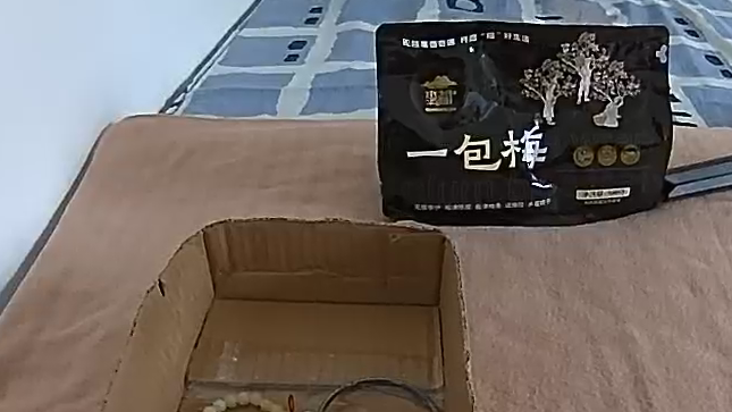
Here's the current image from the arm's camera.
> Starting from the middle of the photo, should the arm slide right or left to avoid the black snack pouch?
left
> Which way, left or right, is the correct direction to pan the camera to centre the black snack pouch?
right
